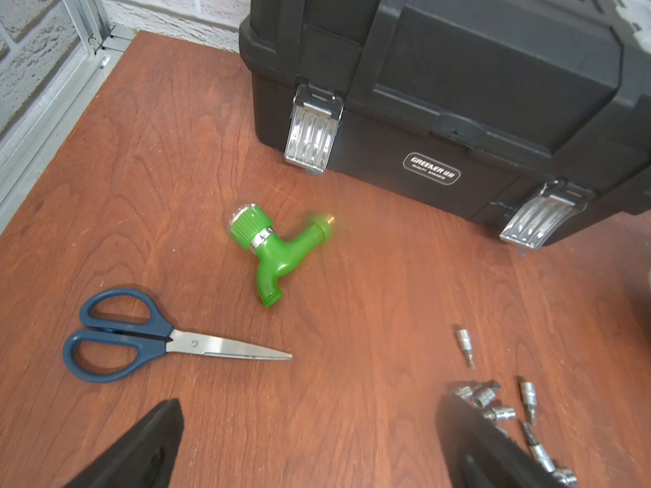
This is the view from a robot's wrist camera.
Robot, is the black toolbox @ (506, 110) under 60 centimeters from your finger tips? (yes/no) yes
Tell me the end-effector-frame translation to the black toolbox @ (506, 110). right by 16.1 centimeters; up by 8.3 centimeters; forward by 19.0 centimeters
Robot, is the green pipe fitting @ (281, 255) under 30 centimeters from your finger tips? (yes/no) yes
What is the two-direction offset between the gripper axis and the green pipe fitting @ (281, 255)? left by 2.8 centimeters; down by 2.7 centimeters
